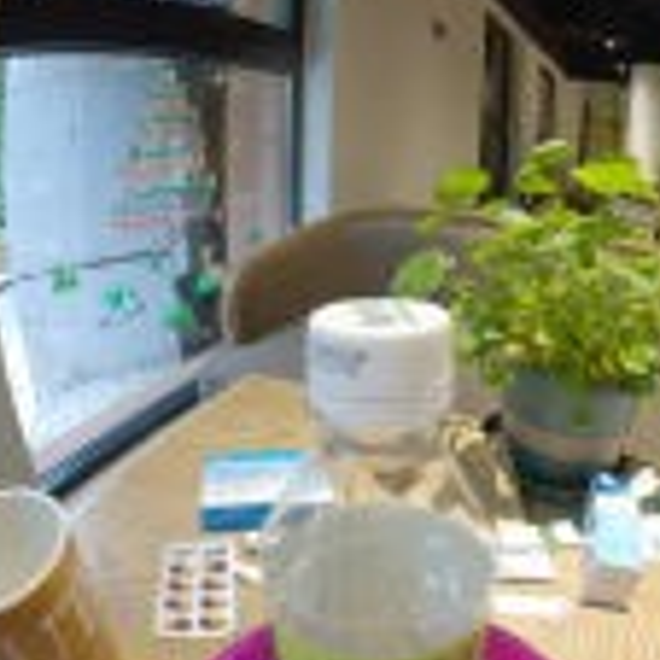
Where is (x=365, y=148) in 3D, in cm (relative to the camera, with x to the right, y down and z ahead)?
(12.2, -72.2, 192.8)

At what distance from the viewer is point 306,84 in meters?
1.658

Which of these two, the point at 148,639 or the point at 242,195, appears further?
the point at 242,195

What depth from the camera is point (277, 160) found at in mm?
1686

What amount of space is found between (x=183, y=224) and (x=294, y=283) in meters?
0.351

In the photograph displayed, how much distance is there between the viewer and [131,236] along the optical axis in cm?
118.9

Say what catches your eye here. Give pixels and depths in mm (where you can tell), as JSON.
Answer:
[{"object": "clear plastic bottle", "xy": [382, 592]}, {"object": "potted green plant", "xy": [581, 289], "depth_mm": 345}, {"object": "window", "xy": [125, 230]}, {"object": "brown paper cup", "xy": [20, 598], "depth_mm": 151}]

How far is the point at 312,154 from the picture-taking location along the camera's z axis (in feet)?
5.712

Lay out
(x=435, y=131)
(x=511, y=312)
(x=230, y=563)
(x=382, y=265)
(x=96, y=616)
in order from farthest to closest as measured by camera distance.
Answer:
(x=435, y=131) → (x=382, y=265) → (x=511, y=312) → (x=230, y=563) → (x=96, y=616)

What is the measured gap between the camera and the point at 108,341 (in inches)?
46.02

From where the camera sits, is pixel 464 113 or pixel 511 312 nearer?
pixel 511 312

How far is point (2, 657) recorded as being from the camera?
0.146m

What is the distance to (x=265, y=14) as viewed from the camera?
1436 millimetres

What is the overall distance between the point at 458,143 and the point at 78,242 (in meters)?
2.505

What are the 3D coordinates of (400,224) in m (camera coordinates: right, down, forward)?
(0.196, -0.311, 1.458)

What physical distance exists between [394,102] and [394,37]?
311 millimetres

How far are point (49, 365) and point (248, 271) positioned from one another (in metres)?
0.524

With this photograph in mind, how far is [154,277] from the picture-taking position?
4.212ft
